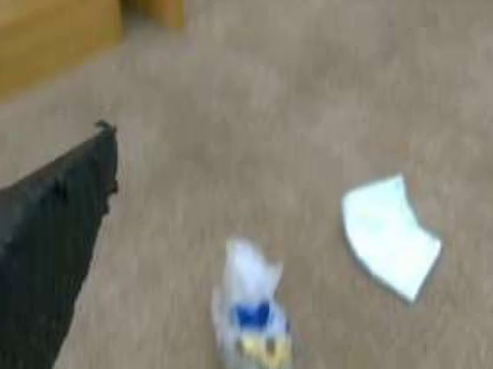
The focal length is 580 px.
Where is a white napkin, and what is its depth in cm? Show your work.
Pixel: (389, 242)
Endpoints: (358, 260), (418, 224)
Size in the image = √((418 − 358)² + (260 − 224)²) = 70 px
True size ≈ 8.9 cm
Depth = focal length × true size / size in the image = 580 × 8.9 / 70 = 73.7 cm
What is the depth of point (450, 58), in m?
1.033
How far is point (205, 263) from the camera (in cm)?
66.4
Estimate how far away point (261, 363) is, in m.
0.512
